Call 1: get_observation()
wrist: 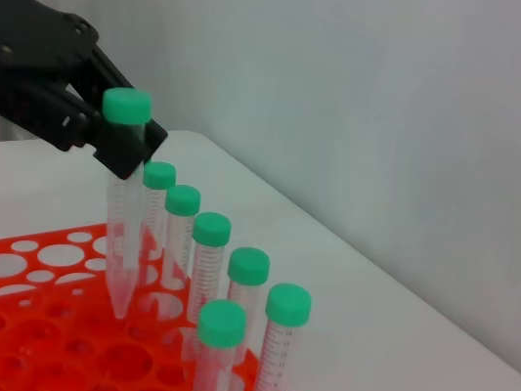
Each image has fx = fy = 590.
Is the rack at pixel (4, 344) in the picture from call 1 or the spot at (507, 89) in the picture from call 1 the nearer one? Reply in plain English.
Looks like the rack at pixel (4, 344) in the picture from call 1.
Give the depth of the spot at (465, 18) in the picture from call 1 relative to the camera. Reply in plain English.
427mm or so.
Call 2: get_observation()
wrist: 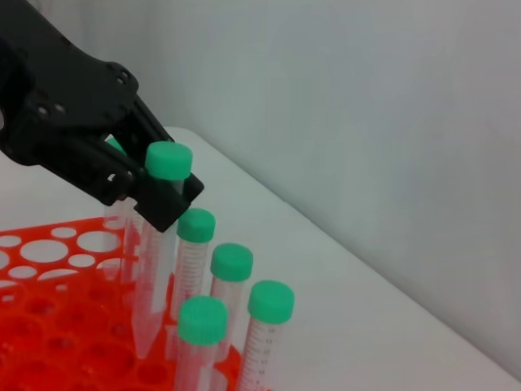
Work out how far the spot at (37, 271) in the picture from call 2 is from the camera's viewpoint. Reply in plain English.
Roughly 387mm from the viewpoint.
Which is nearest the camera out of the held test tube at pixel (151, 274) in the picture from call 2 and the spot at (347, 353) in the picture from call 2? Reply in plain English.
The held test tube at pixel (151, 274) in the picture from call 2 is closer to the camera.
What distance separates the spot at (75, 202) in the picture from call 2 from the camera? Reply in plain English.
Approximately 515mm.
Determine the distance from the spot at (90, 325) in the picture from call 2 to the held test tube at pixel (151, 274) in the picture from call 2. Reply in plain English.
Around 59mm, point to point.
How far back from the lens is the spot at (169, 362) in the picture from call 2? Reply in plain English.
337mm from the camera.
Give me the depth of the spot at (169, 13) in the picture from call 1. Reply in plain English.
Looks like 763mm.
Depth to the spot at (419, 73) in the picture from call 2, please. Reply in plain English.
Around 457mm.
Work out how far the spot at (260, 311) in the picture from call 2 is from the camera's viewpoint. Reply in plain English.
The camera is 288mm from the spot at (260, 311) in the picture from call 2.
